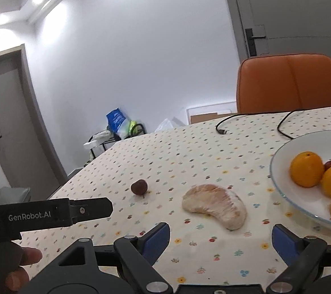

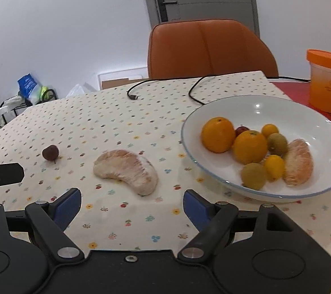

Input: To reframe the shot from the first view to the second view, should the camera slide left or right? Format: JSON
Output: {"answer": "right"}
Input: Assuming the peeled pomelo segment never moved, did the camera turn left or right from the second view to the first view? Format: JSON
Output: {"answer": "left"}
